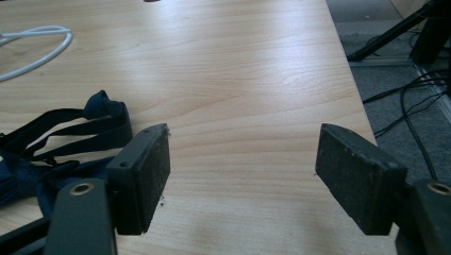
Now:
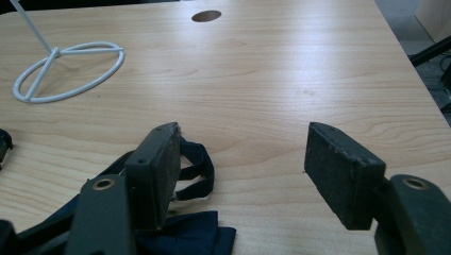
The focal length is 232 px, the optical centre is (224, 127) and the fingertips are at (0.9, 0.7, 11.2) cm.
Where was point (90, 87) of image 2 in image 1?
[35, 67]
